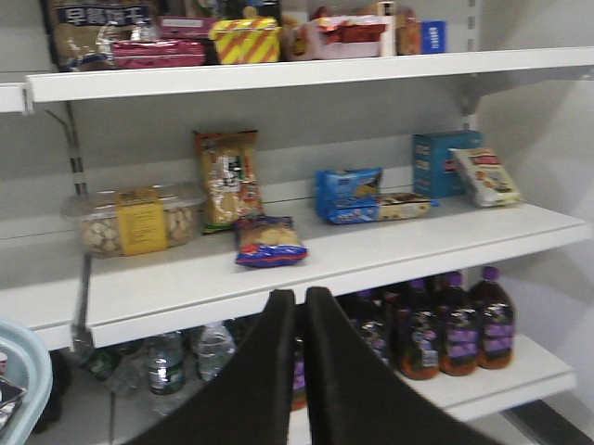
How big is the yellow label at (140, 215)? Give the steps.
Physical size: about 12.3 cm
Endpoints: (136, 189), (146, 252)
Apparent size = sqrt((146 - 136)^2 + (252 - 189)^2) = 64 px
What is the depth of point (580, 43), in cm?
91.6
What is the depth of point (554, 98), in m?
0.990
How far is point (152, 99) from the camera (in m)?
0.897
